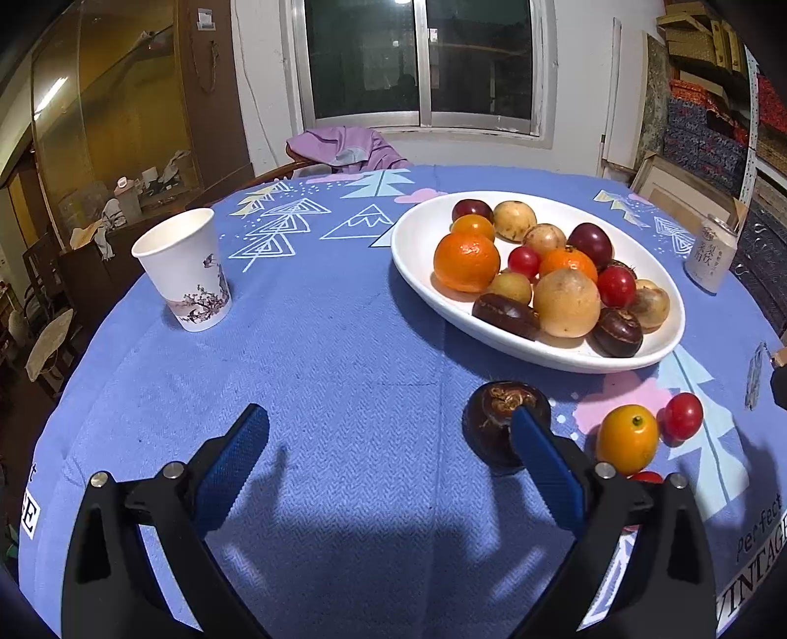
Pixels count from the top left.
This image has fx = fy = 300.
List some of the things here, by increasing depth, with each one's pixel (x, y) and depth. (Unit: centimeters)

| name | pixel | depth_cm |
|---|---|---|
| brown chestnut | [487, 414] | 13.1 |
| brown chestnut | [618, 332] | 14.6 |
| brown chestnut | [512, 316] | 14.8 |
| beige round fruit | [567, 303] | 14.9 |
| red cherry tomato | [616, 286] | 16.1 |
| white paper cup | [180, 255] | 16.7 |
| beige round fruit | [511, 285] | 18.3 |
| dark red grape | [589, 238] | 19.1 |
| red cherry tomato | [524, 260] | 21.2 |
| beige round fruit | [544, 238] | 21.8 |
| white oval plate | [415, 236] | 25.1 |
| beige round fruit | [512, 219] | 25.7 |
| dark red grape | [465, 207] | 25.9 |
| purple cloth | [346, 149] | 90.2 |

